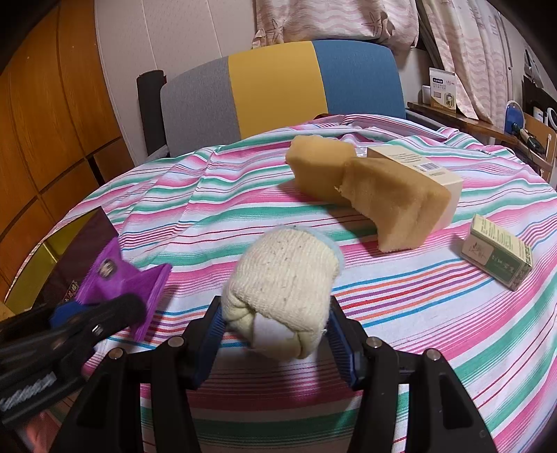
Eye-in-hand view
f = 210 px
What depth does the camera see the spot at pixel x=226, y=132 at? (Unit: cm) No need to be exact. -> roughly 82 cm
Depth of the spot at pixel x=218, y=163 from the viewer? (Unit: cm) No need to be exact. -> roughly 36 cm
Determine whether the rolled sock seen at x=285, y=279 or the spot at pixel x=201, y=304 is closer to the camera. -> the rolled sock seen at x=285, y=279
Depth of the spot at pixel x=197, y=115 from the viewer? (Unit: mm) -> roughly 791 mm
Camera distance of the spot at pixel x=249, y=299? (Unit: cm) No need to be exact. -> roughly 9 cm
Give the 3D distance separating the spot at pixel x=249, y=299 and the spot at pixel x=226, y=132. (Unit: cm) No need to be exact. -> roughly 91 cm
